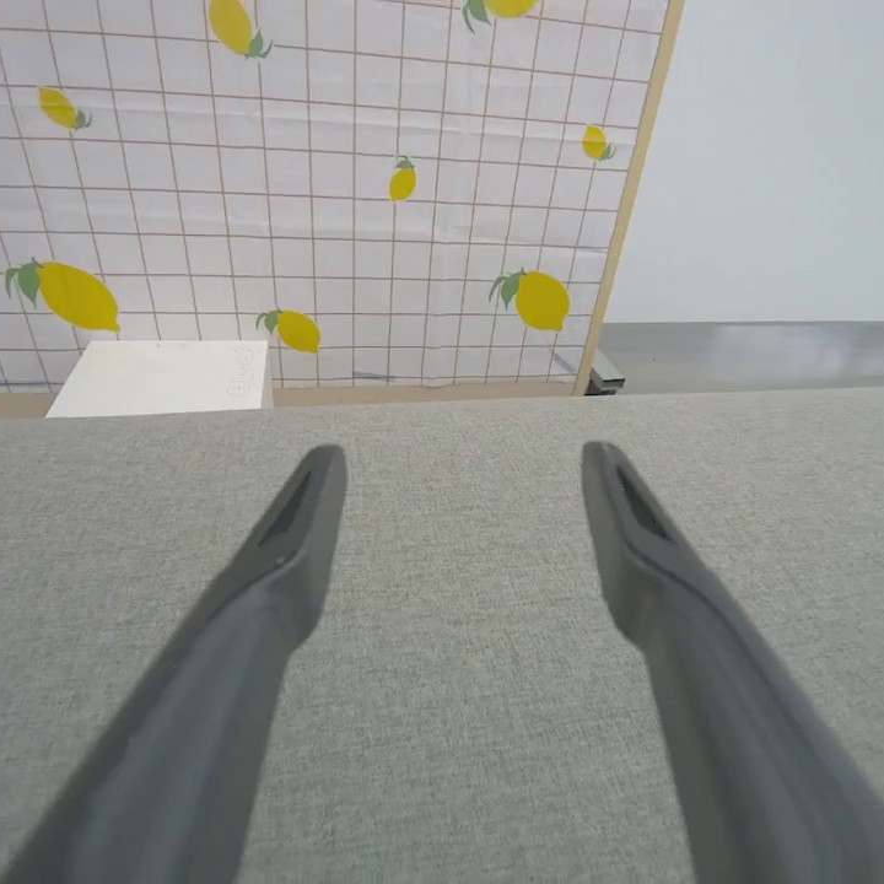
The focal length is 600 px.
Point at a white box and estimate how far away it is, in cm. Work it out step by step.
Position in the image: (165, 376)
Endpoints: (68, 379), (268, 374)
Apparent size = √((268 - 68)² + (379 - 374)²) = 200 px
True size ≈ 23.3 cm
Depth = focal length · true size / apparent size = 600 · 23.3 / 200 = 69.9 cm
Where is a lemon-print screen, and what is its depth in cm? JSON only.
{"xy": [146, 184], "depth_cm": 66.7}
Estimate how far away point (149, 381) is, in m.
0.709
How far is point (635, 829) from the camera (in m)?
0.153
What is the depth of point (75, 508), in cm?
23.8
